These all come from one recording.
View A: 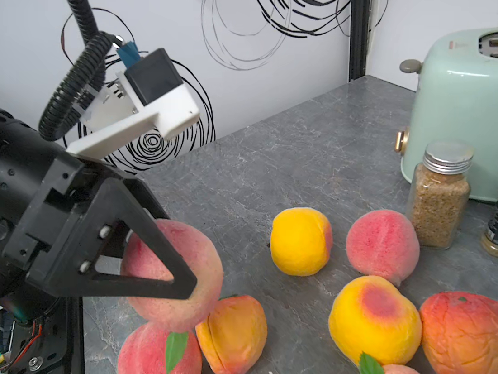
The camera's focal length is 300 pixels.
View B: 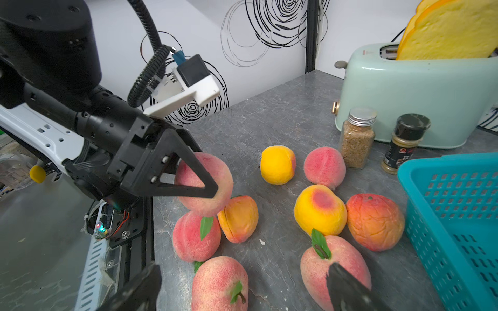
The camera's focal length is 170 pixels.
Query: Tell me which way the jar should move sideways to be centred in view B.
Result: Left.
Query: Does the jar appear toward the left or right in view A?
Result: Right.
